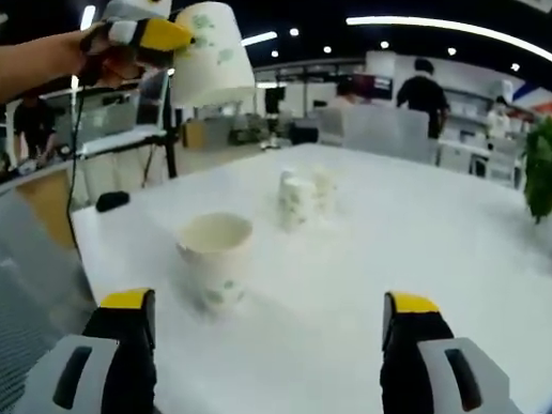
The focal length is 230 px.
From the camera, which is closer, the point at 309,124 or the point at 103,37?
the point at 103,37

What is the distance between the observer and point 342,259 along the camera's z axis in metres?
0.312

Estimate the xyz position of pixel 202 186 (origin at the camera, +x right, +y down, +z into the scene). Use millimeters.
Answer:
(-200, -54, 597)

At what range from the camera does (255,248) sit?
1.110 feet

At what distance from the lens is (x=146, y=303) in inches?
3.31

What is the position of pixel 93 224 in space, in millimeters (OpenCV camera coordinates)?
(-396, 45, 378)

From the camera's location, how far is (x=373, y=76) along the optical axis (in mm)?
2469

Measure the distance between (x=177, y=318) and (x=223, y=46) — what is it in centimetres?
25.9

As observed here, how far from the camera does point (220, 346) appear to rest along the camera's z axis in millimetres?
184

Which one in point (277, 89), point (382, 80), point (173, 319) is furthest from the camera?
point (277, 89)

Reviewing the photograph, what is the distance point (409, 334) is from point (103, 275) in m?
0.354

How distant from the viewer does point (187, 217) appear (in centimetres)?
42.5

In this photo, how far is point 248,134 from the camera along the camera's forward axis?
18.002ft

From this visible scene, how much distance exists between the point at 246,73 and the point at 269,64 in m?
5.978

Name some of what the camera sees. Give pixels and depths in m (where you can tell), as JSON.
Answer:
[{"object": "upright paper cup", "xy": [216, 259], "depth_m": 0.185}, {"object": "grey mesh chair", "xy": [9, 276]}, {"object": "white table", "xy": [362, 255], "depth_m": 0.321}]

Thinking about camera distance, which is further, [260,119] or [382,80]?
[260,119]

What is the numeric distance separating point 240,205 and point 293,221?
0.155m

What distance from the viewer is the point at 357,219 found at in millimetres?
425
